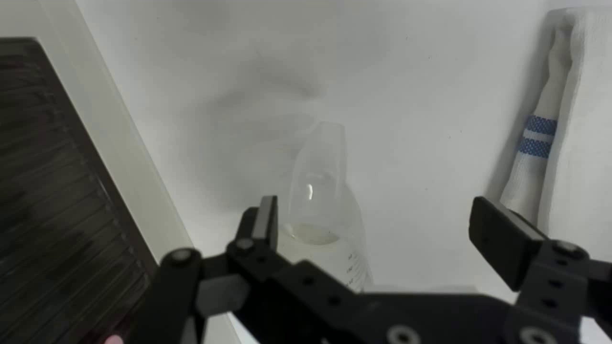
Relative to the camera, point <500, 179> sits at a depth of 24.1 centimeters.
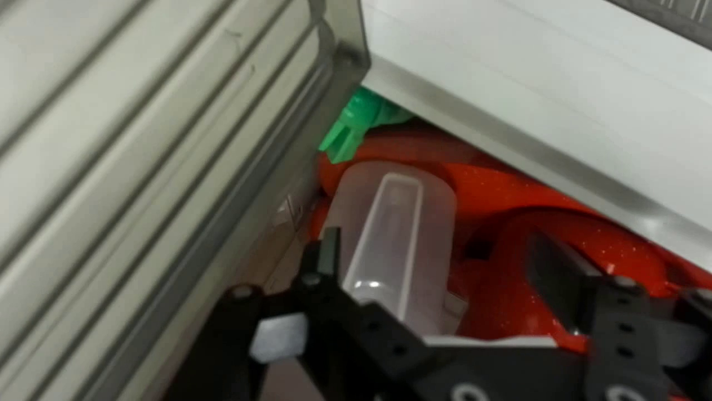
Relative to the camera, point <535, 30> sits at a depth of 14.3 centimeters.
